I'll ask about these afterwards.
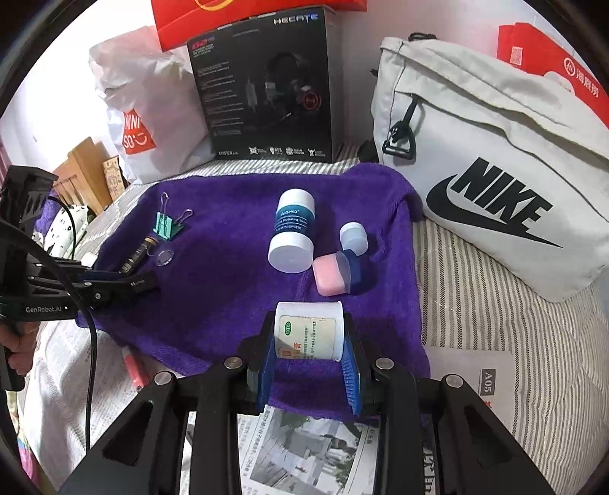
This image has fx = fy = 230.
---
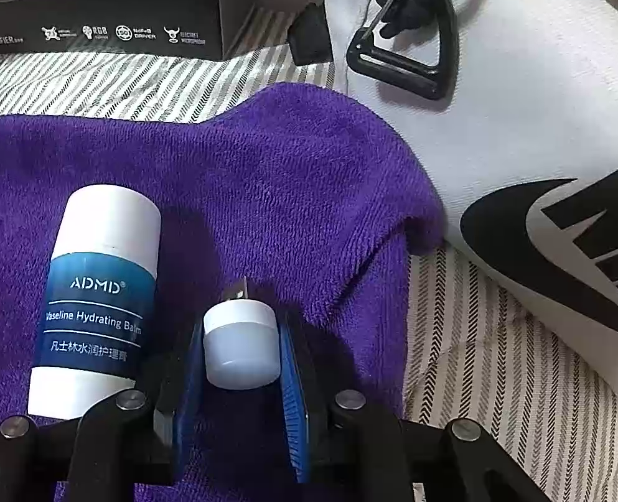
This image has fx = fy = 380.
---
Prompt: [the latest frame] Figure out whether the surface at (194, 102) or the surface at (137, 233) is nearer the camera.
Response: the surface at (137, 233)

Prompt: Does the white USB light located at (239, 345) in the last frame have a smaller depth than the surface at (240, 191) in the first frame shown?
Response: yes

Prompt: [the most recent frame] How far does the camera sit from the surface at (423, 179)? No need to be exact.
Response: 117 mm

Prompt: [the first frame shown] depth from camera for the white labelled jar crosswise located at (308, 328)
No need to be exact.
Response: 101 mm

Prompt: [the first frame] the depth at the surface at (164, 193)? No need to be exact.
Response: 265 mm

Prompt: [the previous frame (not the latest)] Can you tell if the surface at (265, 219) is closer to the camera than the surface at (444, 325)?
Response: no

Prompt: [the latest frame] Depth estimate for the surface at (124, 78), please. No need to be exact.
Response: 194 mm

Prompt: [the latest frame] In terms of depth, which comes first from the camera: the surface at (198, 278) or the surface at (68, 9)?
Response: the surface at (198, 278)

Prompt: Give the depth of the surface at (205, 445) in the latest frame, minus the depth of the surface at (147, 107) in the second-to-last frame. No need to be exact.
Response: -120 mm

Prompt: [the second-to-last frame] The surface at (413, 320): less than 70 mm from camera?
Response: no

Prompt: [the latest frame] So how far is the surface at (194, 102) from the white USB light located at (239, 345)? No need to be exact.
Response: 143 mm

